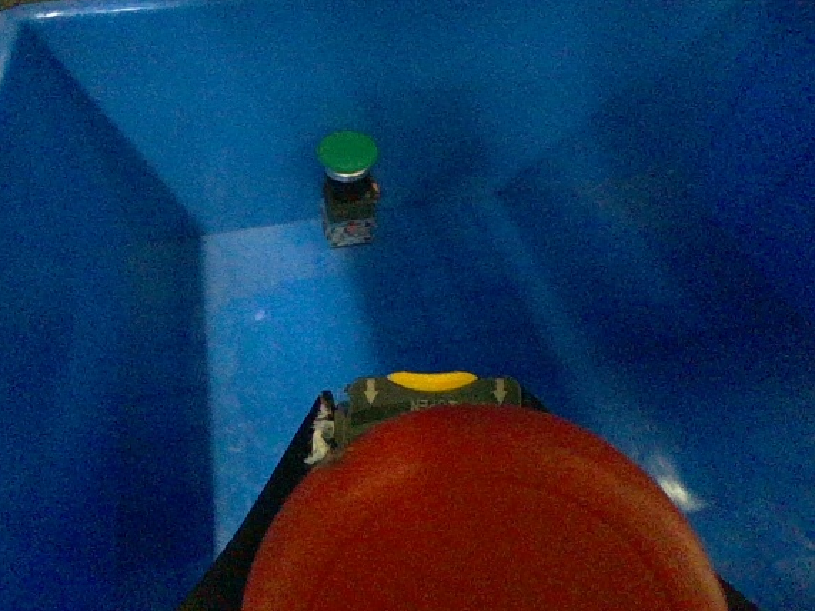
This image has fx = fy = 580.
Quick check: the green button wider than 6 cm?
no
